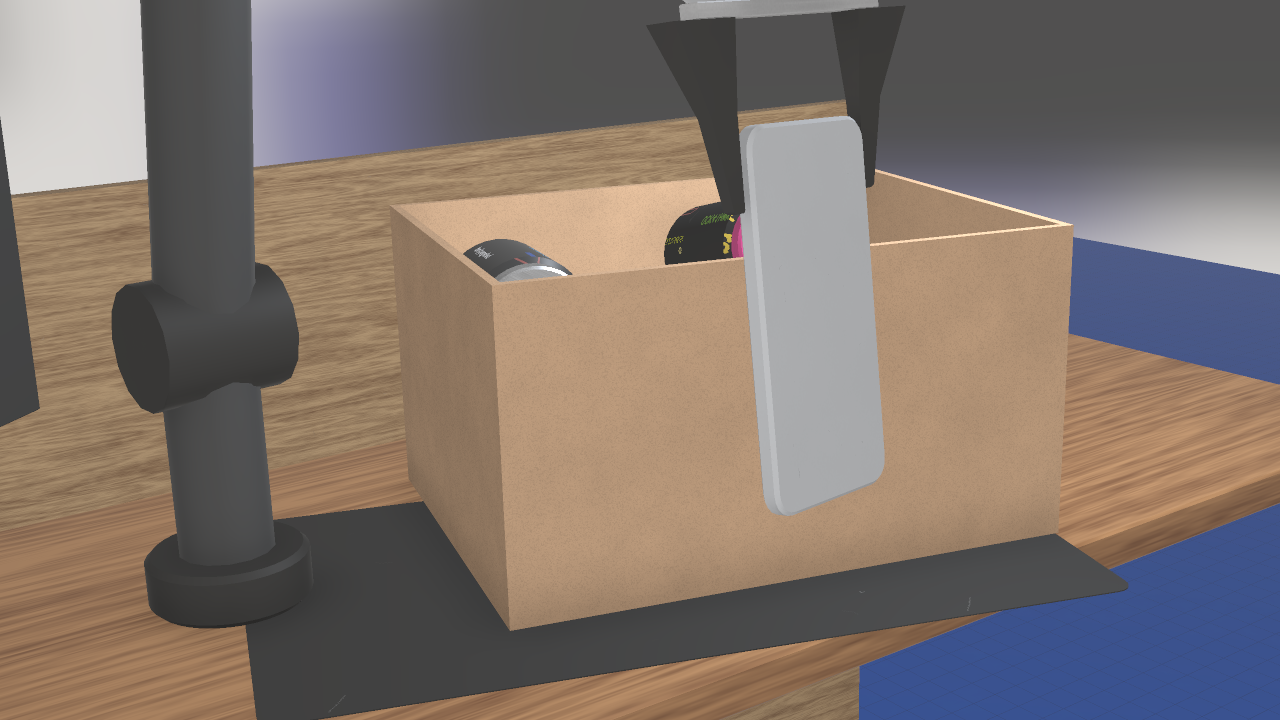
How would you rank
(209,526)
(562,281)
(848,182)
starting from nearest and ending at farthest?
(848,182)
(562,281)
(209,526)

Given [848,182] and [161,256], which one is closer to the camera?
[848,182]

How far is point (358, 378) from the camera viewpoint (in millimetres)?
1506

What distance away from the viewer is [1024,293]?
1039mm

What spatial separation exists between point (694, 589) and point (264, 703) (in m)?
0.28

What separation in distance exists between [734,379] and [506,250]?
0.658 ft

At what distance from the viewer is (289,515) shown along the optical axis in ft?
3.85

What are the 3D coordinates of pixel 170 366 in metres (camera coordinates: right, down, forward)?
(-0.279, 0.004, 0.927)

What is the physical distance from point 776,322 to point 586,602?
1.508 ft

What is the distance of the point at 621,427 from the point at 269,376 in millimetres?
226

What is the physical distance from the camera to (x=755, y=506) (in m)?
1.01

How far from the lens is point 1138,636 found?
2.89 m

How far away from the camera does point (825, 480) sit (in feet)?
1.93

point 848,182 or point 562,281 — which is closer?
point 848,182

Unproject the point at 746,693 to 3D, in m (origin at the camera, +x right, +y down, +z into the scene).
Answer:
(0.063, 0.197, 0.920)

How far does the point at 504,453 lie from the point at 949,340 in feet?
1.01

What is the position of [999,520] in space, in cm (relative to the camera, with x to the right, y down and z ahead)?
(24.9, 11.1, 107.9)

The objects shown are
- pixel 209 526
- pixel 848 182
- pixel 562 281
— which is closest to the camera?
pixel 848 182

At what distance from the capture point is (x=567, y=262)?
1.24 metres

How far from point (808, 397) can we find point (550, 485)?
39.9cm

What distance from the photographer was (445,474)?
3.612 feet

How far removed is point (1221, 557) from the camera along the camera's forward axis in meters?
3.23

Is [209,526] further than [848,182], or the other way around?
[209,526]
